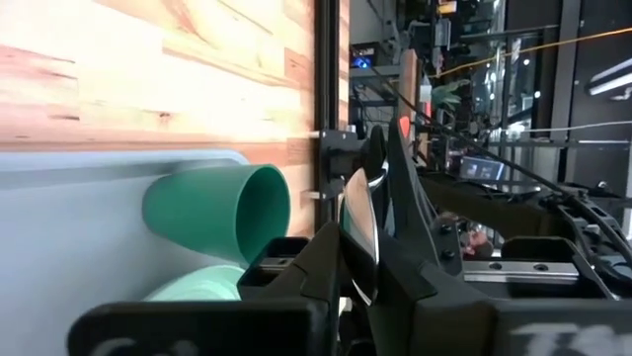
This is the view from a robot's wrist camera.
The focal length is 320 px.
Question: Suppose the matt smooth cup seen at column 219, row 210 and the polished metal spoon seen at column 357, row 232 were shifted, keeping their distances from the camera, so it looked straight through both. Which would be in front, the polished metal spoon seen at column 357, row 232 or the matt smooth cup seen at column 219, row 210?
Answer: the polished metal spoon

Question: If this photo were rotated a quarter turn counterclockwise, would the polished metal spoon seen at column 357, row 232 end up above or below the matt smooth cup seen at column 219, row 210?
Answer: above

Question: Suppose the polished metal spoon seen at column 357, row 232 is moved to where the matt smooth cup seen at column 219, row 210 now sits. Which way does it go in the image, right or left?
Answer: left

